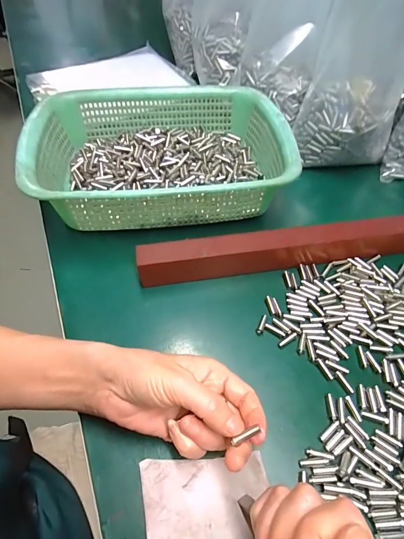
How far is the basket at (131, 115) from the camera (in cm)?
39.6
